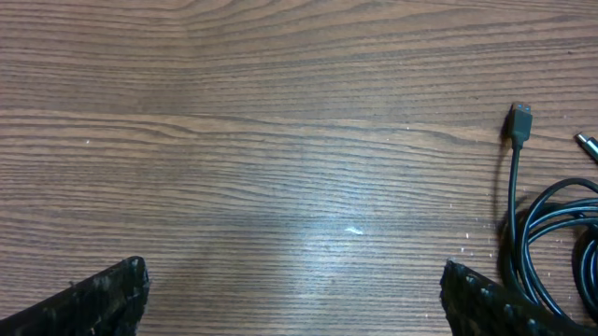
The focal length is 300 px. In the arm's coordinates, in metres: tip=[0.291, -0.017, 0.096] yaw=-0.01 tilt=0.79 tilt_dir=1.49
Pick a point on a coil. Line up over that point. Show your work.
Coil: at (547, 219)
Where the gripper would land: (285, 273)
Offset right in the image ≈ 0.176 m
Offset up in the image ≈ 0.036 m
Image right, in the arm's axes = (cos(yaw), sin(yaw)) = (cos(-0.01), sin(-0.01)) = (1.000, -0.010)
Image up, in the arm's axes = (-sin(yaw), cos(yaw)) = (0.010, 1.000)
Move = offset right × image right + offset up × image up = 0.176 × (1.000, -0.010) + 0.036 × (0.010, 1.000) = (0.176, 0.034) m
New position = tip + move = (0.291, -0.017) + (0.176, 0.034) = (0.467, 0.017) m
Distance to move = √(0.176² + 0.034²) = 0.179 m
Lined up before moving (within 0.02 m)? 0.179 ≥ 0.02, so no
